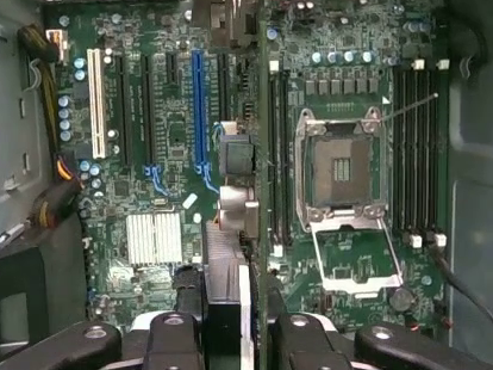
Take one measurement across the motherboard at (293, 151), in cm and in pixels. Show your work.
Physical size ≈ 31.2 cm
Edges: (67, 158), (446, 147)
Size in the image = √((446 - 67)² + (158 - 147)²) = 379 px
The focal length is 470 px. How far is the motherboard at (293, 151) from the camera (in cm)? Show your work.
Distance = focal length × physical size / size in the image = 470 × 31.2 / 379 = 38.7 cm
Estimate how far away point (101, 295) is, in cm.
39.4
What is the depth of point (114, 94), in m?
0.379
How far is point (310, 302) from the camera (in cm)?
39.8
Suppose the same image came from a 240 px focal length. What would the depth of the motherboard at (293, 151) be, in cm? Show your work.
Distance = focal length × physical size / size in the image = 240 × 31.2 / 379 = 19.8 cm
